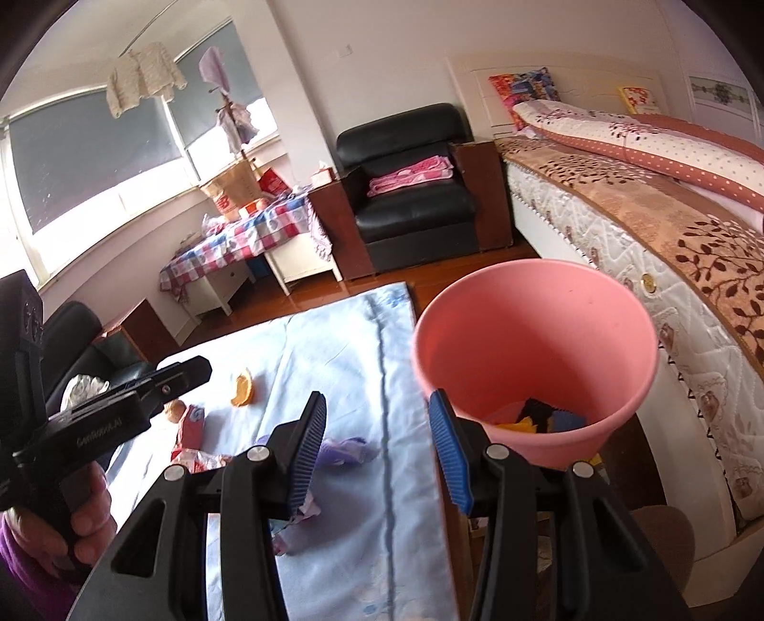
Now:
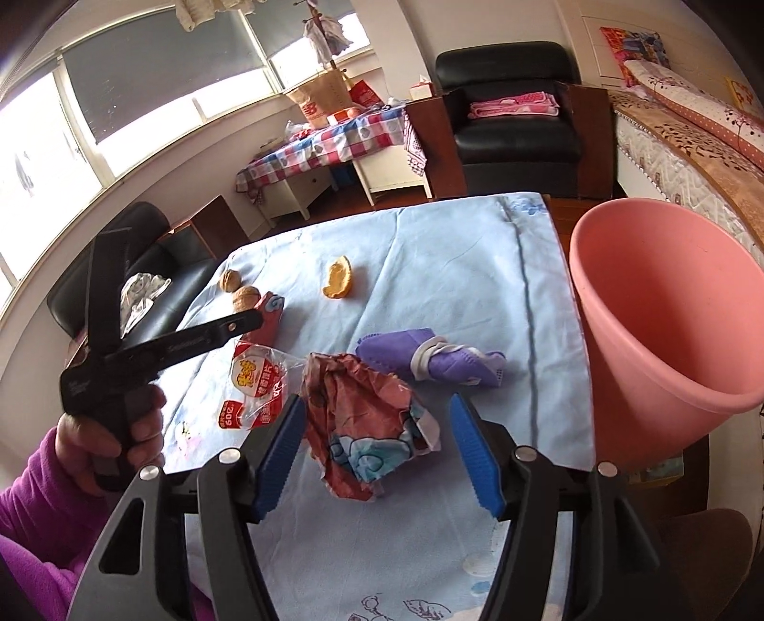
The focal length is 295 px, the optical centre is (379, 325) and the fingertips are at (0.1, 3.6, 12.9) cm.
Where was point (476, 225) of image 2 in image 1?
[348, 327]
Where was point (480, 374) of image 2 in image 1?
[342, 456]
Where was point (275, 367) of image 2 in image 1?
[203, 466]
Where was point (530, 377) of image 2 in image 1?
[383, 452]
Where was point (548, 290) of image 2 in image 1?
[400, 377]
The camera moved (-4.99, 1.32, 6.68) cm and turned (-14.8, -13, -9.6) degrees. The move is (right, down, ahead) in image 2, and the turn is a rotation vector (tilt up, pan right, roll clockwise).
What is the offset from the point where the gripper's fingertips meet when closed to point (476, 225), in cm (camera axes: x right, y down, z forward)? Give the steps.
In image 1: (348, 327)
Lens distortion: too large to triangulate
Depth by eye ≈ 28.1 cm
Right of the camera ≈ 10.0 cm
Down from the camera ≈ -10.3 cm
From the fingertips = (right, down, depth) - fingertips = (10.0, -10.3, 28.1) - (0.1, 3.6, 12.9) = (9.9, -13.9, 15.2) cm
If I closed now, would that point be between the fingertips? no
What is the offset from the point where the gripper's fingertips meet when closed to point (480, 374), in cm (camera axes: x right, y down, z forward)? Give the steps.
In image 1: (342, 456)
Lens distortion: too large to triangulate
Depth by eye ≈ 16.0 cm
Right of the camera ≈ 5.7 cm
Down from the camera ≈ 2.8 cm
From the fingertips = (right, down, depth) - fingertips = (5.7, 2.8, 16.0) - (0.1, 3.6, 12.9) = (5.6, -0.8, 3.1) cm
If I closed now, would that point be between the fingertips? no
